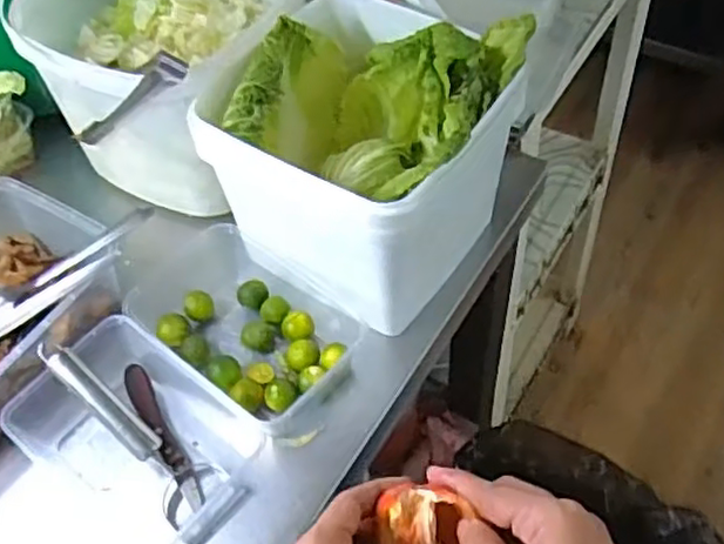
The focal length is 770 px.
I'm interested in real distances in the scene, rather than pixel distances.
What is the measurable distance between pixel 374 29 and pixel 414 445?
597 mm

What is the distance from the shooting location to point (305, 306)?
0.64m

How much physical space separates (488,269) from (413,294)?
109 millimetres

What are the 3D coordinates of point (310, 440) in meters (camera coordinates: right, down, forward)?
(-0.038, 0.124, 0.569)

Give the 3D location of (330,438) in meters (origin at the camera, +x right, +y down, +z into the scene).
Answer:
(-0.024, 0.124, 0.572)

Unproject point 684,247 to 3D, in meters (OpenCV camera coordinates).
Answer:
(0.687, -0.052, 1.649)

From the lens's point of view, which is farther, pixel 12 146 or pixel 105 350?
pixel 12 146

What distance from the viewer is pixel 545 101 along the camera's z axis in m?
0.76

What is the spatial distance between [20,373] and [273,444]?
19.4 cm

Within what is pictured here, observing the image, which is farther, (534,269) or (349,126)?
(534,269)

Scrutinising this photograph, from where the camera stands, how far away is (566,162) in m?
1.21

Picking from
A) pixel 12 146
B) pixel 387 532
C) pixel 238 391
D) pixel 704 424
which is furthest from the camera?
pixel 704 424

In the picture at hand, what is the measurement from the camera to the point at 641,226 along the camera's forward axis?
65.68 inches

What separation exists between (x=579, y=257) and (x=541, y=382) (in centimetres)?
24.3

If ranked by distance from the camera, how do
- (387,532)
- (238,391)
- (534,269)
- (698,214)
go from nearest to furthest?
(387,532), (238,391), (534,269), (698,214)

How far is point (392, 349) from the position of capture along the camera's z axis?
61.6 centimetres

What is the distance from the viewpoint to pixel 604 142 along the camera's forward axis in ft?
3.71

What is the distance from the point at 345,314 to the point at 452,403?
0.45 m

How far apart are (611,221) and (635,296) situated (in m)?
0.18

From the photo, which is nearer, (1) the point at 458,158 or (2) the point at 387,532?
(2) the point at 387,532

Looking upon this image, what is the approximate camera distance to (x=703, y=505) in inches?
51.21

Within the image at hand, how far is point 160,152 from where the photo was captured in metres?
0.65

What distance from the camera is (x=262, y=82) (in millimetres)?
563
